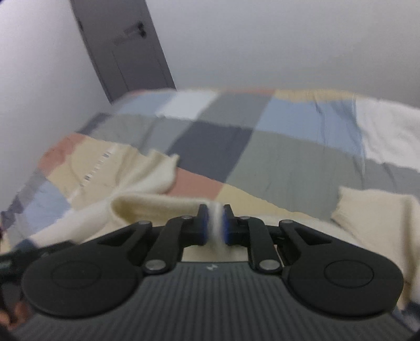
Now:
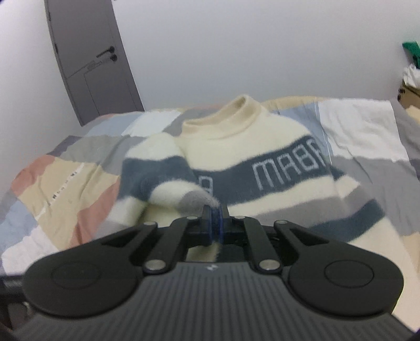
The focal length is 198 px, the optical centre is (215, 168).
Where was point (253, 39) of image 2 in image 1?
[289, 23]
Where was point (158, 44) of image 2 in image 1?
[189, 21]
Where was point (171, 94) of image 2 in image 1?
[203, 72]
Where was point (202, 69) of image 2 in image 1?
[236, 48]
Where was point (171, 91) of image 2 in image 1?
[202, 69]
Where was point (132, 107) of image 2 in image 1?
[162, 83]
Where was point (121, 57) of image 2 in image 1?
[150, 33]
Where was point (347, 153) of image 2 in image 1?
[379, 157]
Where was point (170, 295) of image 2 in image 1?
on the gripper
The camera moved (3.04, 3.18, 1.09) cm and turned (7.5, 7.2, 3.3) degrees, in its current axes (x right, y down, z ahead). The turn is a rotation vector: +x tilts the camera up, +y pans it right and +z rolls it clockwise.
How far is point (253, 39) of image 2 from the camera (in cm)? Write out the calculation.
Match in image 1: (289, 23)
Lens distortion: too large to triangulate
Estimated depth ≈ 92.8 cm
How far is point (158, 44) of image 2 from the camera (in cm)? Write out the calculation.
Match in image 1: (189, 21)
Lens distortion: too large to triangulate
Estimated depth ≈ 110.9 cm
